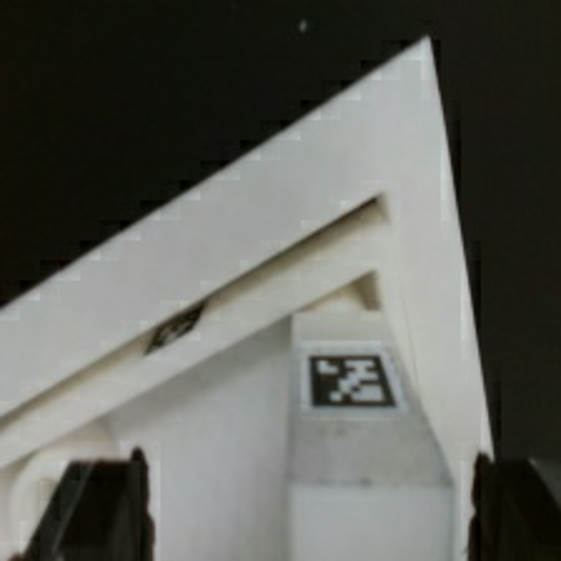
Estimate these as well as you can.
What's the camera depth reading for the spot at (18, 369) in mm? 145 mm
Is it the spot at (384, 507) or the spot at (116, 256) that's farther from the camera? the spot at (116, 256)
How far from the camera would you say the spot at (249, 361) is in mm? 165 mm
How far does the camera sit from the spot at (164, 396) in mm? 169 mm
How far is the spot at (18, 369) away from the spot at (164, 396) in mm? 53 mm
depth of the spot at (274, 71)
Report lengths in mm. 150 mm
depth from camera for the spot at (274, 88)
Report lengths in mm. 151 mm
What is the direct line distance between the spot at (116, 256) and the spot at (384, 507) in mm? 101 mm
